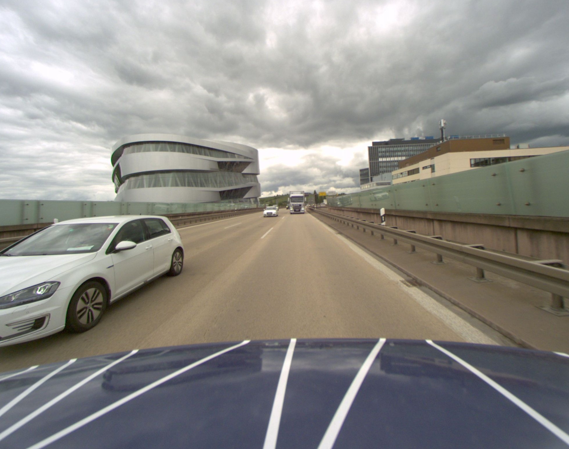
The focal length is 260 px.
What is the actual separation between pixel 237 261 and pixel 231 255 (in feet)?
3.33

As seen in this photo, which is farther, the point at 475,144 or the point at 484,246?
the point at 475,144

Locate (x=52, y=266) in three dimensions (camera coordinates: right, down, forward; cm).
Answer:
(-318, 57, 379)

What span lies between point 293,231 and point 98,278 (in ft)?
41.9

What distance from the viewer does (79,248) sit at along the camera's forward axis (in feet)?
16.9

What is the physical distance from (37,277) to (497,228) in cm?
752

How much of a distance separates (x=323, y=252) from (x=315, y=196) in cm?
6041

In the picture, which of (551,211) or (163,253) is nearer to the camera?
(551,211)

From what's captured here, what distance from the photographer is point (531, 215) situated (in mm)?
4486

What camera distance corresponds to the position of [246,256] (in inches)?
350

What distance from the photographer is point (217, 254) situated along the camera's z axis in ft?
30.9

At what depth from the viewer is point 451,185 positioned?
6.74m

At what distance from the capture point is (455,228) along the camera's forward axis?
264 inches

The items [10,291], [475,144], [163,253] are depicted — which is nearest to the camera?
[10,291]

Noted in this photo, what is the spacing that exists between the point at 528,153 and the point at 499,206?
8405cm

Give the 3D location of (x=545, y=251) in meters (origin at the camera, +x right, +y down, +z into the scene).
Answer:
(4.31, 0.44, 4.23)

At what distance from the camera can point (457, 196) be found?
6446mm

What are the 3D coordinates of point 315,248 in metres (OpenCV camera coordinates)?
(1.19, 0.90, 9.96)

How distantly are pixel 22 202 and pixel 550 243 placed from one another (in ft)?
53.9

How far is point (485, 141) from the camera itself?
6536 centimetres

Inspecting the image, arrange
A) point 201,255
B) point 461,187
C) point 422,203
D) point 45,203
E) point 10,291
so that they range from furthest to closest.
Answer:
1. point 45,203
2. point 201,255
3. point 422,203
4. point 461,187
5. point 10,291

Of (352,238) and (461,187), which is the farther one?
(352,238)

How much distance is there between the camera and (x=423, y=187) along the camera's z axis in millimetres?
8122
